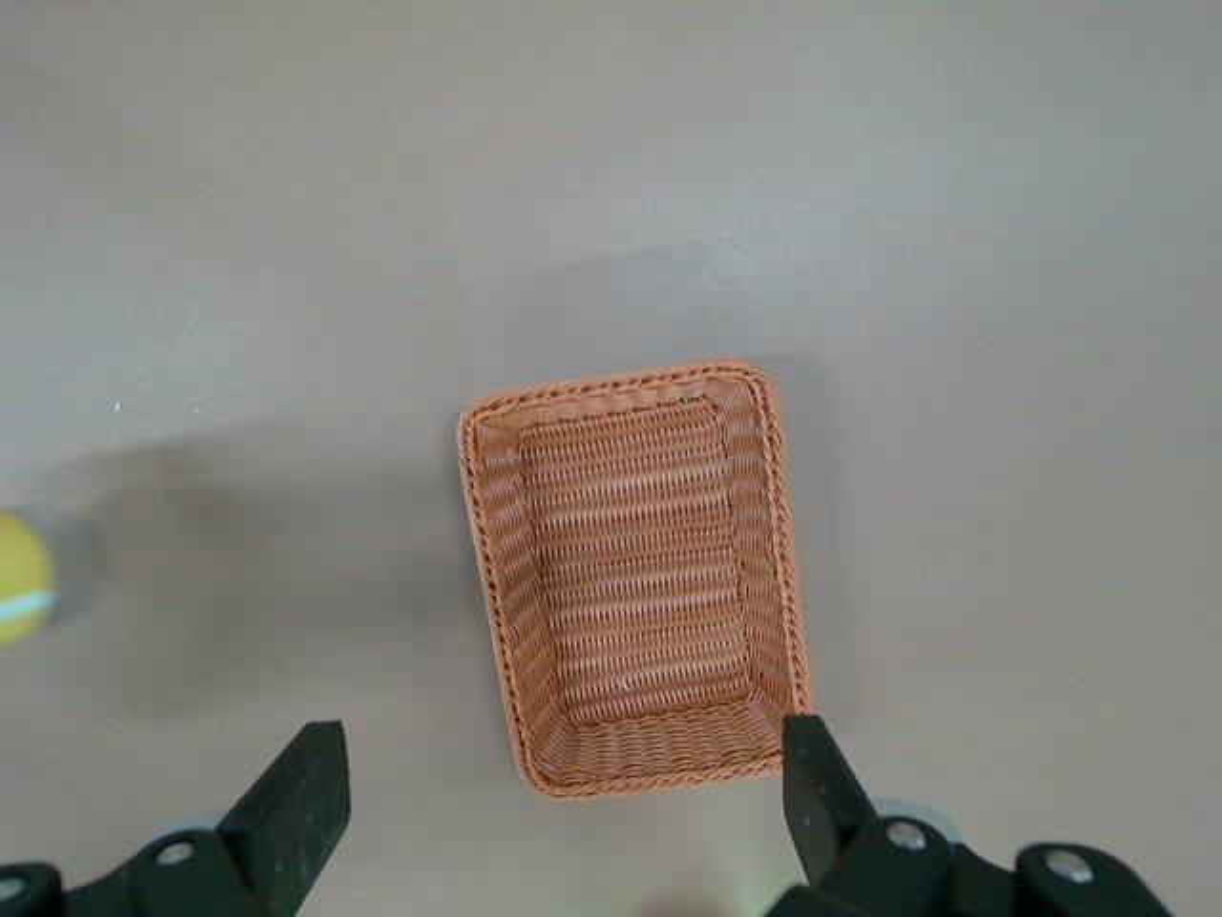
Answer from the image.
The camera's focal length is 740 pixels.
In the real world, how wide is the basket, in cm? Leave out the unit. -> 24.3
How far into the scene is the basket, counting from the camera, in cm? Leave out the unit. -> 62.8
